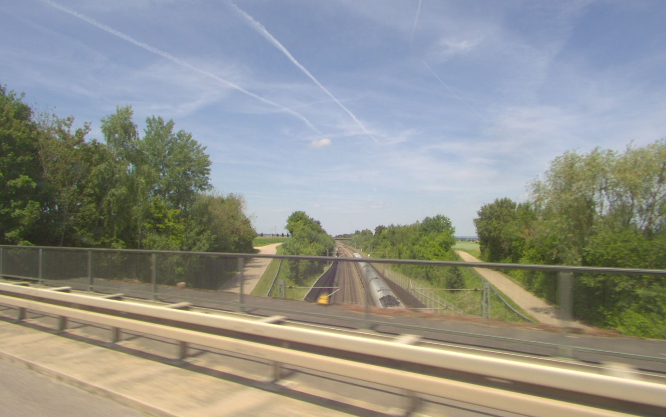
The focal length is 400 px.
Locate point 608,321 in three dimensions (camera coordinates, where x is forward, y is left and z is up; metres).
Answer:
(27.90, -19.11, -7.58)

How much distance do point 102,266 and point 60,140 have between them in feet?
66.5

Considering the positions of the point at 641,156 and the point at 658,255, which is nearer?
the point at 658,255

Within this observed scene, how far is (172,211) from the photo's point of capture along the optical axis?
131ft

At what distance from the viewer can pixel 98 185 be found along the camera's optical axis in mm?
25100

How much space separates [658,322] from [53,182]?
36144mm

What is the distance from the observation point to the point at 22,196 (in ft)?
73.0

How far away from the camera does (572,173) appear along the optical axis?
91.5ft

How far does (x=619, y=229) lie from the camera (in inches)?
1084

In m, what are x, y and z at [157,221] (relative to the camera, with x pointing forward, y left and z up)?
(39.39, 17.23, -1.26)

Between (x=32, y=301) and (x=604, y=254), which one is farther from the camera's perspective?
(x=604, y=254)

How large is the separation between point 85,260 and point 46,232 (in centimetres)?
1512

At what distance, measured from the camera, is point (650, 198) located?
28976mm

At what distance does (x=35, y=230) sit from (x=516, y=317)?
108 feet

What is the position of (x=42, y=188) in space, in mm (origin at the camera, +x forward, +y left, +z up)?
(21223, 15404, 1000)

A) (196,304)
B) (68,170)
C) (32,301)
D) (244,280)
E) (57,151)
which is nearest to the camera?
(32,301)

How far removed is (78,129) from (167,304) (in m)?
23.0

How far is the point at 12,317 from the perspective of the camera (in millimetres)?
6551

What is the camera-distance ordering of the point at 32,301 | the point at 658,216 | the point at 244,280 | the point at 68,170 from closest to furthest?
the point at 32,301
the point at 244,280
the point at 68,170
the point at 658,216

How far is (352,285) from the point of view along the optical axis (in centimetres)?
571

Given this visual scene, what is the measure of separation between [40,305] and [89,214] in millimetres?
21578

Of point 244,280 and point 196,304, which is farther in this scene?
point 196,304

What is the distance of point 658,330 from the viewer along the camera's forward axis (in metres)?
23.9
